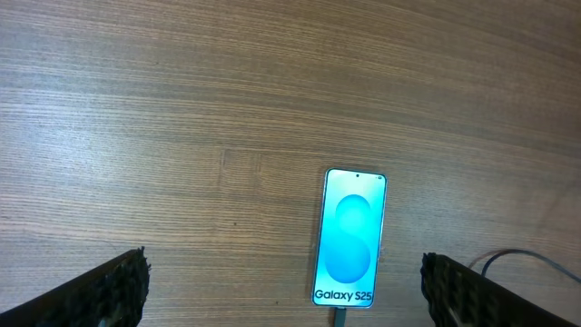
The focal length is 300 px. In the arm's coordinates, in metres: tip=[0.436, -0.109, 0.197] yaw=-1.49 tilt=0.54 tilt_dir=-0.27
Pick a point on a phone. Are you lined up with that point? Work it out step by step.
Phone: at (356, 189)
Where the gripper would land: (249, 206)
Error right in the image ≈ 0.114 m
Error up in the image ≈ 0.018 m
Image right, in the arm's axes = (cos(yaw), sin(yaw)) = (cos(-1.49), sin(-1.49)) = (0.081, -0.997)
Image up, in the arm's axes = (-sin(yaw), cos(yaw)) = (0.997, 0.081)
Move = error right · image right + error up · image up = 0.114 · (0.081, -0.997) + 0.018 · (0.997, 0.081) = (0.027, -0.112) m
New position = tip + move = (0.436, -0.109) + (0.027, -0.112) = (0.463, -0.221) m
Distance to move = √(0.027² + (-0.112)²) = 0.115 m
Lined up (within 0.02 m)? 0.115 ≥ 0.02, so no
